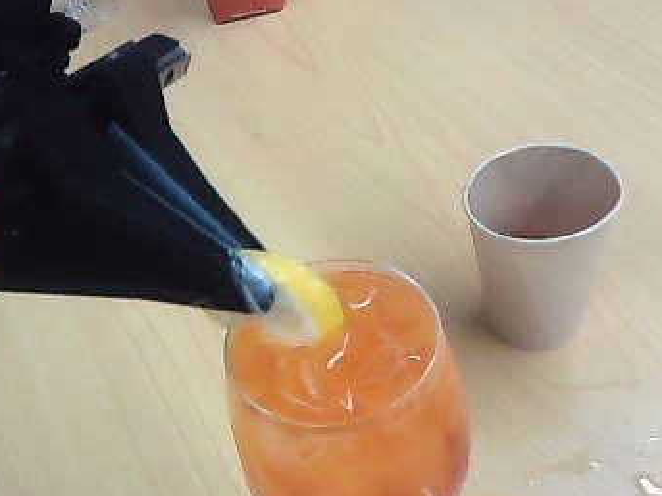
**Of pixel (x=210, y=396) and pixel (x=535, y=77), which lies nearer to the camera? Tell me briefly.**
Pixel (x=210, y=396), by the look of it.

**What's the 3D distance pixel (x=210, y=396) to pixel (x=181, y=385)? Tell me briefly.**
I get 21mm.

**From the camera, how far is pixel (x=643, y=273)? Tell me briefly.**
Somewhere near 523mm.

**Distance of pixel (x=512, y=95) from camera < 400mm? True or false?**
False

